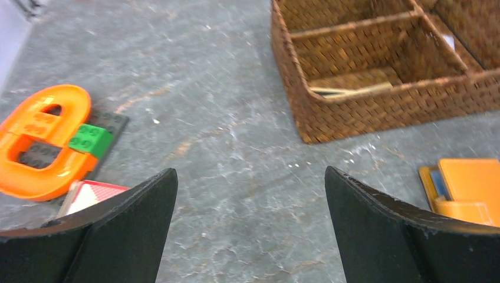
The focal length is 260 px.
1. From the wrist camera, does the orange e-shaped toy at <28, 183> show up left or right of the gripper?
Left
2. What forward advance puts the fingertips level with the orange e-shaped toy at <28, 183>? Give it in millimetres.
Around 57 mm
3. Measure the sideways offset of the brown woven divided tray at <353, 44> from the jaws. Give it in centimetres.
11.9 cm right
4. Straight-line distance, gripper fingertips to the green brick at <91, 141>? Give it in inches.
Around 8.9 in
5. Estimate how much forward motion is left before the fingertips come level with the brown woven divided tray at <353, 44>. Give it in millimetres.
Around 194 mm
